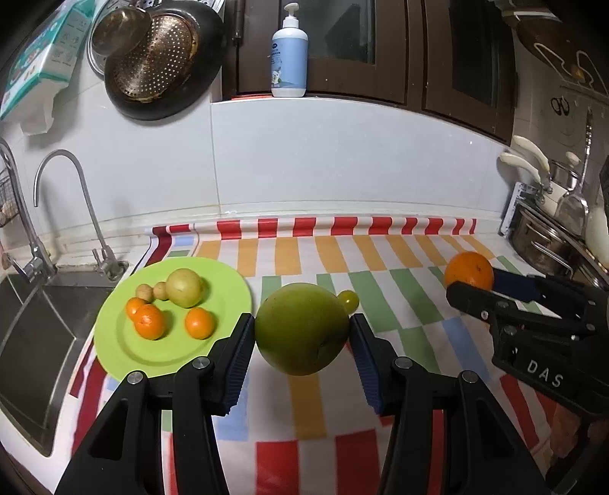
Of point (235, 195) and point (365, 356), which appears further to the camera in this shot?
point (235, 195)

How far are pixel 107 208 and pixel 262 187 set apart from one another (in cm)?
34.7

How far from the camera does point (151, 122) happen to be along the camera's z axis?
29.1cm

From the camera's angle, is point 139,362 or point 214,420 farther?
point 139,362

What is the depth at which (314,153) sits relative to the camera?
0.369m

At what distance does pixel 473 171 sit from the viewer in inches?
15.86

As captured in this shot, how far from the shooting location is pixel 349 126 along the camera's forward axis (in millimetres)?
345

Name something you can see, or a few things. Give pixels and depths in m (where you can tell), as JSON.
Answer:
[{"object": "pump bottle", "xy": [289, 53]}, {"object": "curved tap", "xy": [88, 196]}, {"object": "large green fruit", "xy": [301, 328], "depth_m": 0.097}, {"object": "lime-green plate", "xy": [126, 347], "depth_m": 0.205}, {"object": "sink", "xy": [34, 324]}, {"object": "yellow-green fruit", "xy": [185, 288], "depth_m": 0.252}]

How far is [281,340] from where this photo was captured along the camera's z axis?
9.7 cm

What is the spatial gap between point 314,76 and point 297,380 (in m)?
0.479

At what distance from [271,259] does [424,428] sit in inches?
13.45

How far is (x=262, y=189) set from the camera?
398 millimetres

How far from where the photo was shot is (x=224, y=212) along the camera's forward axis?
41.3 centimetres

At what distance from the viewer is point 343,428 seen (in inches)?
6.51

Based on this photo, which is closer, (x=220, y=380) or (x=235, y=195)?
(x=220, y=380)

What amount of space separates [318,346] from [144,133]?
435 mm

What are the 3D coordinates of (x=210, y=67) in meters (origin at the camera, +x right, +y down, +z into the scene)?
(-0.138, -0.290, 0.246)

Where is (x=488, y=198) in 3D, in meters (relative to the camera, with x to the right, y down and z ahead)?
(0.481, -0.156, 0.446)
